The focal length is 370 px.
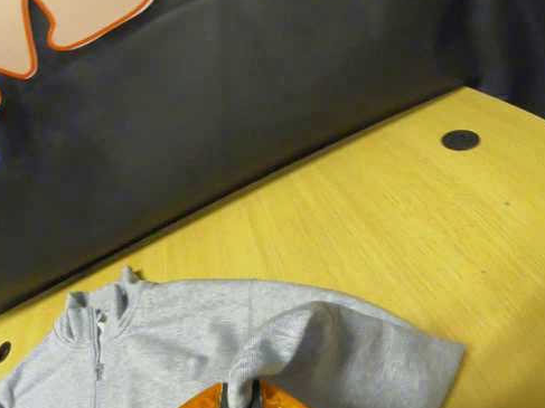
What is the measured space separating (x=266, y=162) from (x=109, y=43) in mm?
315

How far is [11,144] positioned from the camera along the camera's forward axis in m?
0.413

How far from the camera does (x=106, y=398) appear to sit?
1.041 feet

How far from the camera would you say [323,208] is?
477 mm

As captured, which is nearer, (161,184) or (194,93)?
(194,93)

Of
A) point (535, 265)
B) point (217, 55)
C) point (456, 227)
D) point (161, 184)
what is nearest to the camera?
point (535, 265)

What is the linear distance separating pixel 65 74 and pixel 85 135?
4.22 inches

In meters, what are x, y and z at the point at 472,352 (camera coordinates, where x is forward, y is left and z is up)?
(0.239, -0.169, -0.132)

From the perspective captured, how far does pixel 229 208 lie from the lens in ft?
1.866

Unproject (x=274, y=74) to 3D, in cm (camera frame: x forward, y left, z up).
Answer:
(48.9, -0.6, 21.3)

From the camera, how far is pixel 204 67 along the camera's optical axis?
1.496 feet

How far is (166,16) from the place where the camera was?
404mm

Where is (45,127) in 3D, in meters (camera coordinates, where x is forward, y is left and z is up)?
(0.423, 0.314, 0.131)

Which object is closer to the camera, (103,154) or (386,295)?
(386,295)

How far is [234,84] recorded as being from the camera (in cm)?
48.1

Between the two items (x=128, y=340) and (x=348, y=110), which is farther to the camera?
(x=348, y=110)

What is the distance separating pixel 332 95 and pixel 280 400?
50.8 centimetres

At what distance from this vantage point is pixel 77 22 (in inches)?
14.40

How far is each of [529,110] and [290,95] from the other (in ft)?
1.789

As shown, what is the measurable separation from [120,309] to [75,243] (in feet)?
0.617

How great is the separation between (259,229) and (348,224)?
0.129 meters

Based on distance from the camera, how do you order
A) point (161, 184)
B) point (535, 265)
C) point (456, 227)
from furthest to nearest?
point (161, 184) → point (456, 227) → point (535, 265)

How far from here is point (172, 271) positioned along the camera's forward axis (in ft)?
1.620
